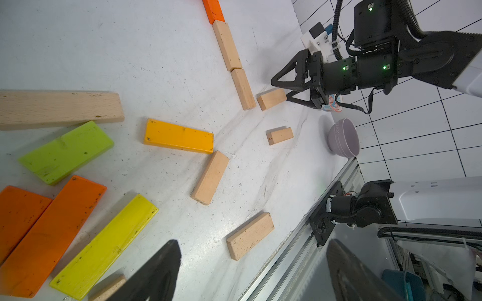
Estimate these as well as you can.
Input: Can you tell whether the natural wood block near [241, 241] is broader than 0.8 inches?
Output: yep
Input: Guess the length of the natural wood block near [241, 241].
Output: approximately 3.5 inches
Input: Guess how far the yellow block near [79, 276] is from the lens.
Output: approximately 5.9 inches
